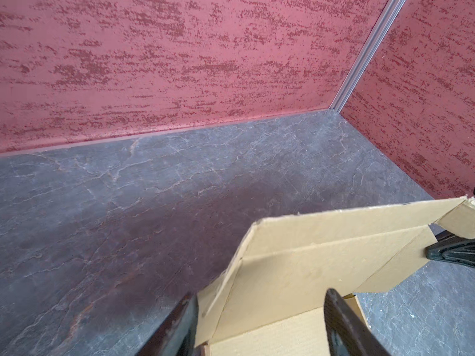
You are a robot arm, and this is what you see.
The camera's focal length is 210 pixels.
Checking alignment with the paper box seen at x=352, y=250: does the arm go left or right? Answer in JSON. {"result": "right"}
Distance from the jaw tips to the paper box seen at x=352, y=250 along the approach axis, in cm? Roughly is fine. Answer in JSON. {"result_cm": 7}
